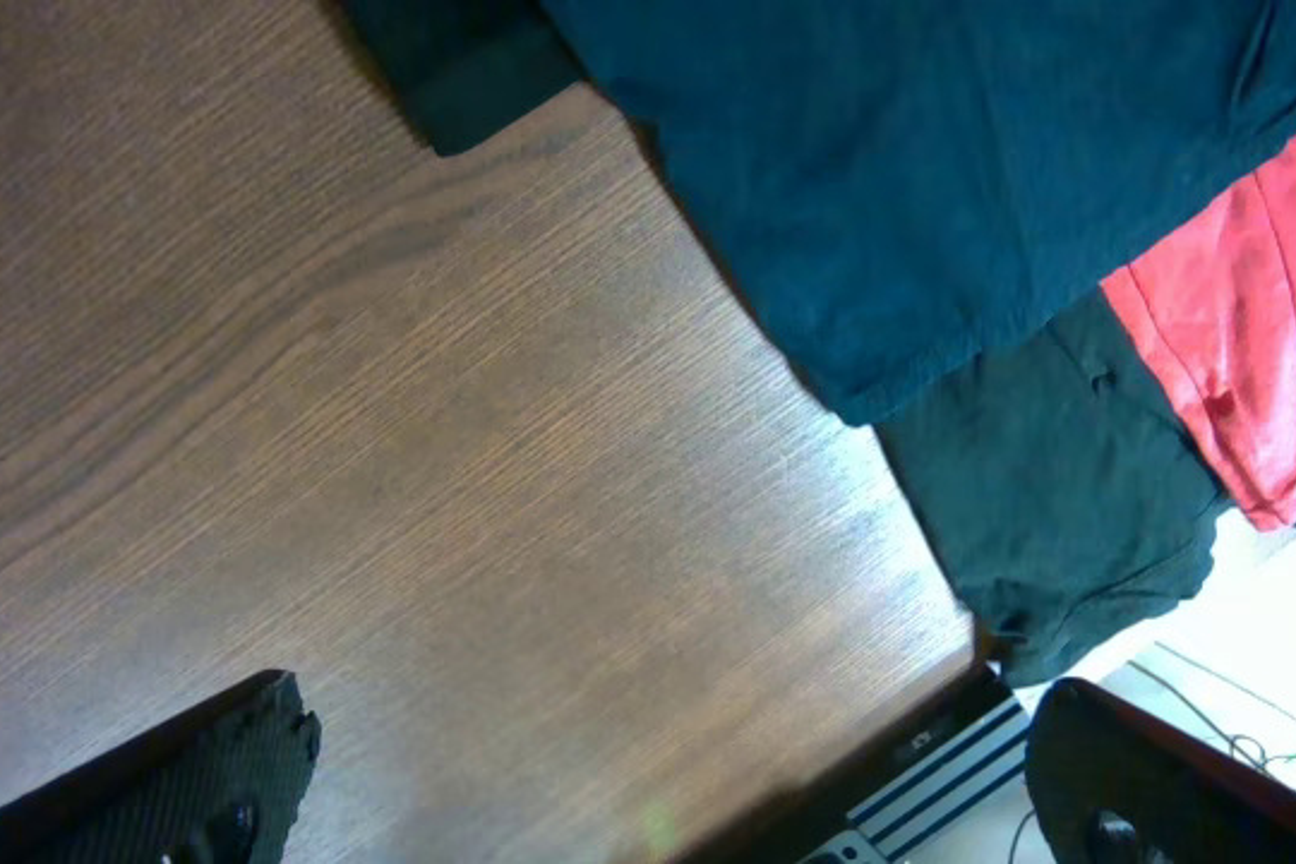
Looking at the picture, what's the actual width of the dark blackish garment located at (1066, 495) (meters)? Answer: 0.118
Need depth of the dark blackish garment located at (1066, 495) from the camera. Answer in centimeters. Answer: 34.0
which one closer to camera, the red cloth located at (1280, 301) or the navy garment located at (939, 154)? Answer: navy garment
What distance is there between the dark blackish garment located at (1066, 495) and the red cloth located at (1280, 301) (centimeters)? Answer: 11.4
